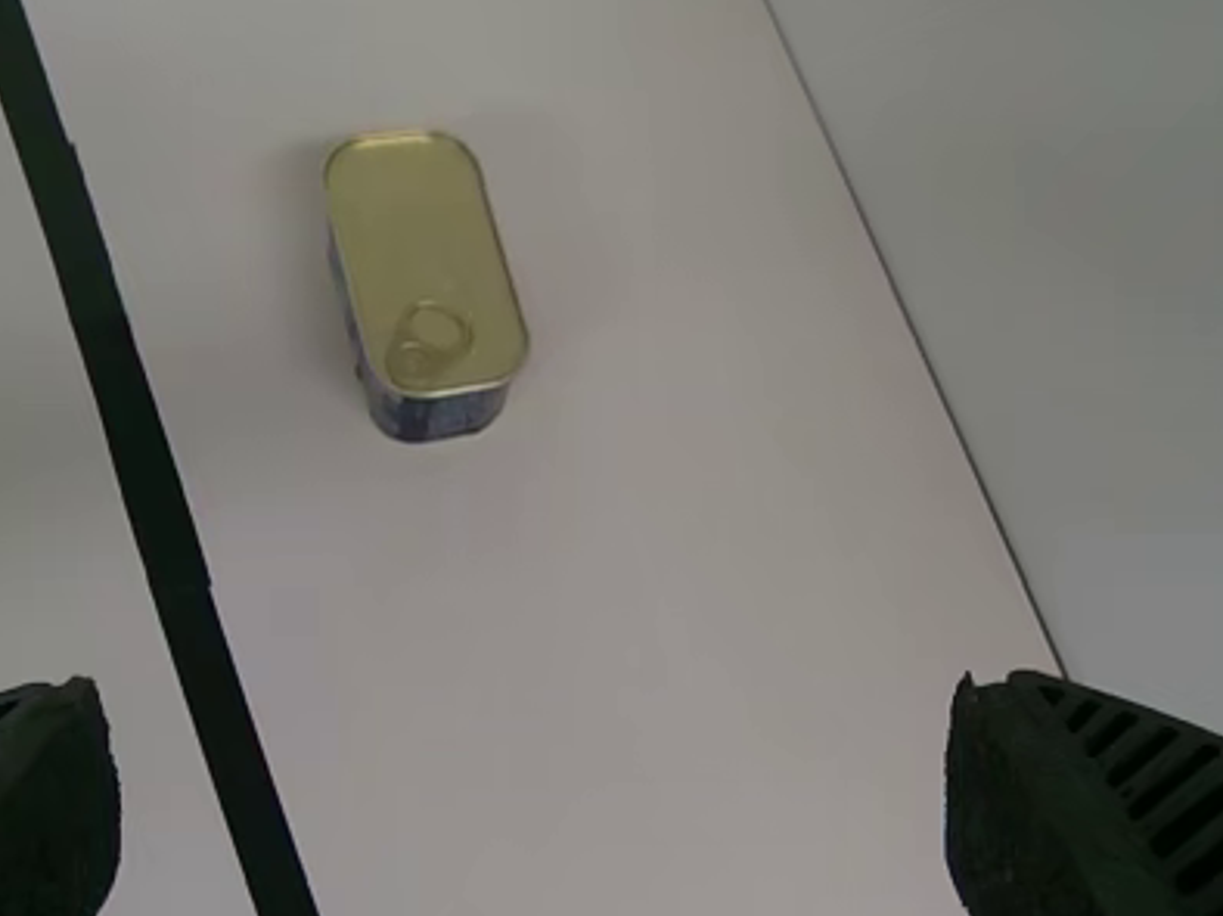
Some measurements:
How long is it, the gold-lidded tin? Approx. 10.7 cm
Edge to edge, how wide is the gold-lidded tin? Approx. 5.7 cm
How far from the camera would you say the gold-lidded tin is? Approx. 41.8 cm
